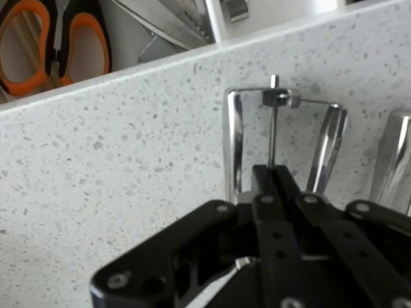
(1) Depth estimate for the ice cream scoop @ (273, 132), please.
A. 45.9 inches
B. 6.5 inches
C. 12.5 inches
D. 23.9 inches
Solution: B
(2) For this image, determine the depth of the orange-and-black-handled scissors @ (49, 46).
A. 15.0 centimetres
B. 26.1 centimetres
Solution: B
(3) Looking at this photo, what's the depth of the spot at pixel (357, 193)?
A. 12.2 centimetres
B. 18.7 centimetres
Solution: B
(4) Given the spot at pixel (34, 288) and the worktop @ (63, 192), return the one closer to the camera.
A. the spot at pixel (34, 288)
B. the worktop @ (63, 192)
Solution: B
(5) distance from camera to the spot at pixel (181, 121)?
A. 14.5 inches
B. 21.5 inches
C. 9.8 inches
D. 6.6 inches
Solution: D
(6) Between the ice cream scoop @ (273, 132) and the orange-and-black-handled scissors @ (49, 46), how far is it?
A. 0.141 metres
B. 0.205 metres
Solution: B
